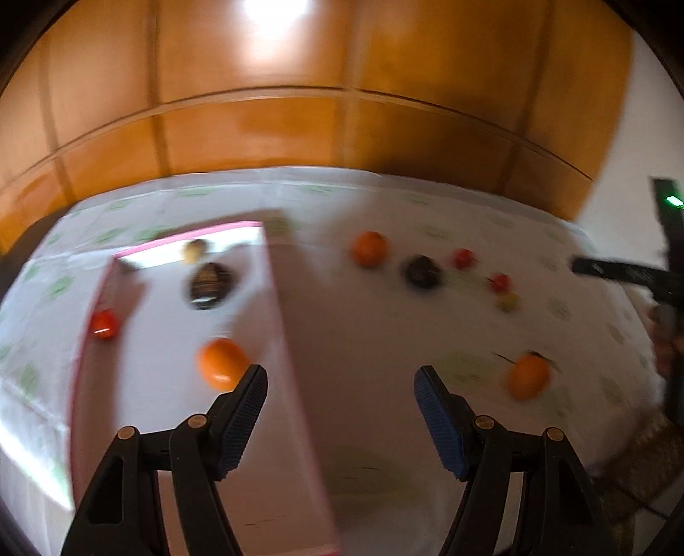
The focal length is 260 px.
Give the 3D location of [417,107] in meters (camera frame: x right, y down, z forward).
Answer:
(0.145, -0.357, 0.383)

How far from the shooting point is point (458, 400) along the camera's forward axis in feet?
0.28

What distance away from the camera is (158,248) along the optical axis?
242 mm

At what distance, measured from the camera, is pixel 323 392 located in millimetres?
188

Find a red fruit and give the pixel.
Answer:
(104,324)

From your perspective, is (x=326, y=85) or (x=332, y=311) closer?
(x=332, y=311)

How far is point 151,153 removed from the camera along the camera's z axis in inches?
15.28

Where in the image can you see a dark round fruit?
(422, 272)

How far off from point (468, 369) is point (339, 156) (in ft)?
1.45

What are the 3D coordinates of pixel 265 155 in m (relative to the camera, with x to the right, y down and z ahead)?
(-0.146, -0.280, 0.445)

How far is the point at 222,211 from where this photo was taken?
0.33 metres

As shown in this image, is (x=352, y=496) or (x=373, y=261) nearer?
(x=352, y=496)

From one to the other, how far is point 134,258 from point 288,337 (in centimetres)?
21.2

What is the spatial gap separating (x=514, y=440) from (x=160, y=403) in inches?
8.75

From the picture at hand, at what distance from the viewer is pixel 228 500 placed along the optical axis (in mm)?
123

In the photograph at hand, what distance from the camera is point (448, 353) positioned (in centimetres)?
22.5

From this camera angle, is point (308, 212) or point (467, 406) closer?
point (467, 406)

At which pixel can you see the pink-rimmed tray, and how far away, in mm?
(274, 300), 237 mm

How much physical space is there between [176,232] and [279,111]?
0.29 metres

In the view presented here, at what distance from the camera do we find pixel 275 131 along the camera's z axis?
409mm
